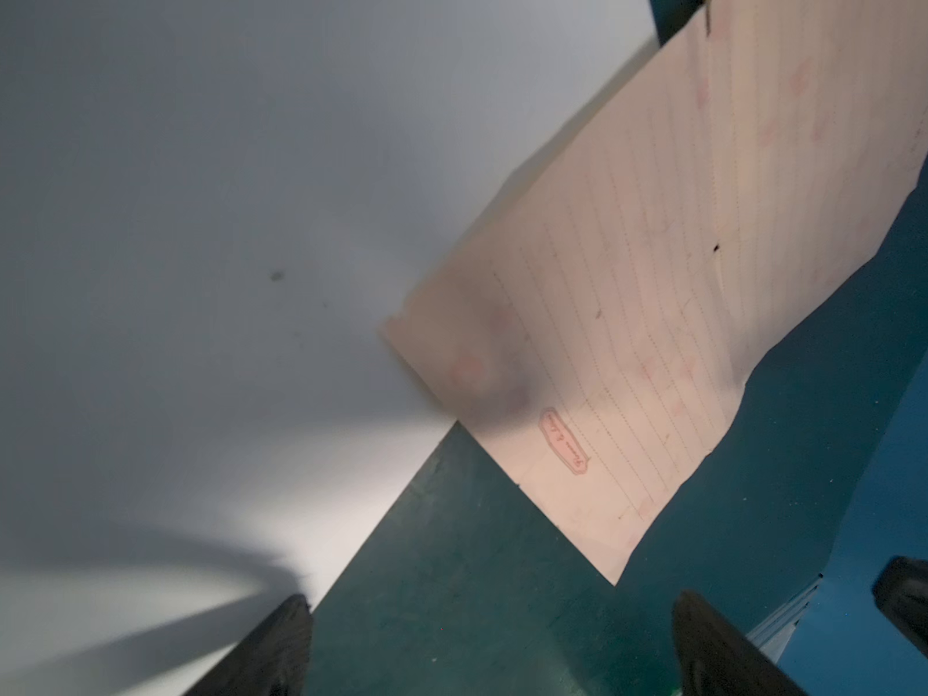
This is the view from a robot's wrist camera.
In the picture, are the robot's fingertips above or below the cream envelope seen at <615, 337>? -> below
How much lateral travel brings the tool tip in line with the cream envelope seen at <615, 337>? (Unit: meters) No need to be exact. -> right: 0.04
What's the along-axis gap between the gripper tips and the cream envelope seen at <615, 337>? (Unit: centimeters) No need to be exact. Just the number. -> 5
